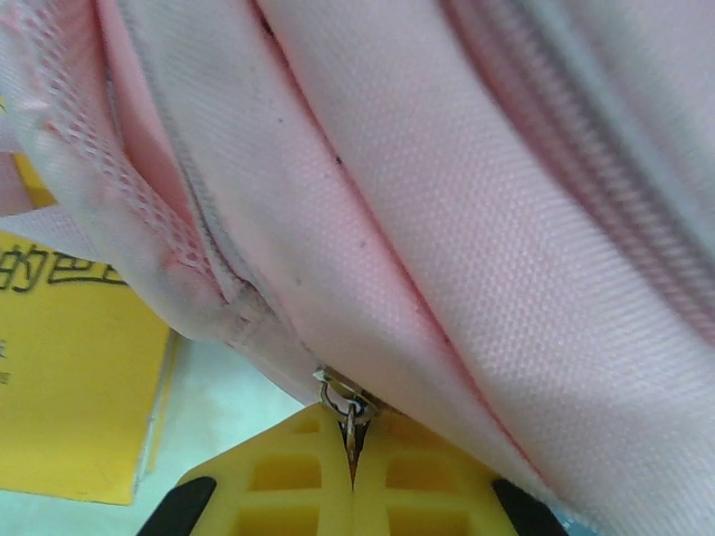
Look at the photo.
Give the depth of the spot at pixel <72, 508> relative to the camera. [centimetres] Answer in a sentence.
Answer:
It's about 14.5 cm away.
At what distance from the camera does the spot at pixel <435, 442> appear? [centimetres] Answer in a sentence.
Answer:
It's about 7.5 cm away.
If I drew a straight line from the spot at pixel <380, 513> to the spot at pixel <435, 442>, how long would it be? [centimetres] Tell me briefly.
Answer:
About 2.1 cm apart.
